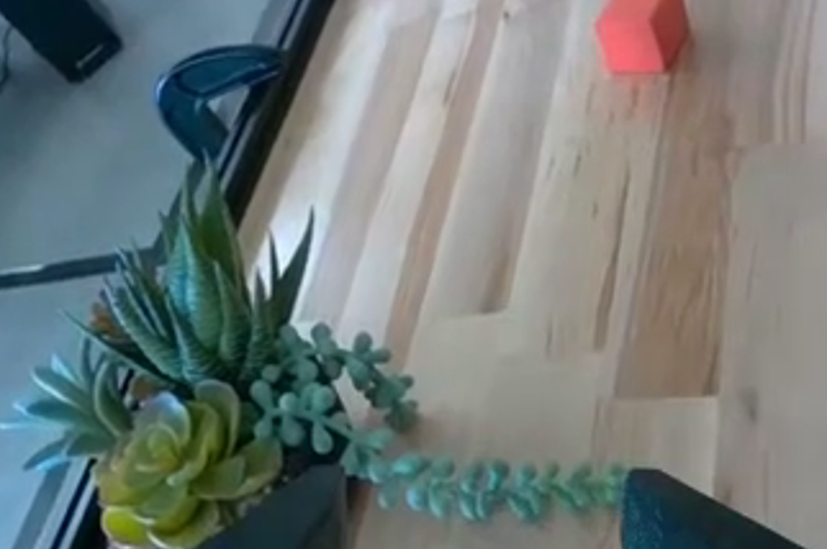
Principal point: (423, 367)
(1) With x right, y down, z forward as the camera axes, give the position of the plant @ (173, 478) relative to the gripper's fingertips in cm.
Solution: (-9.4, 1.9, 17.1)
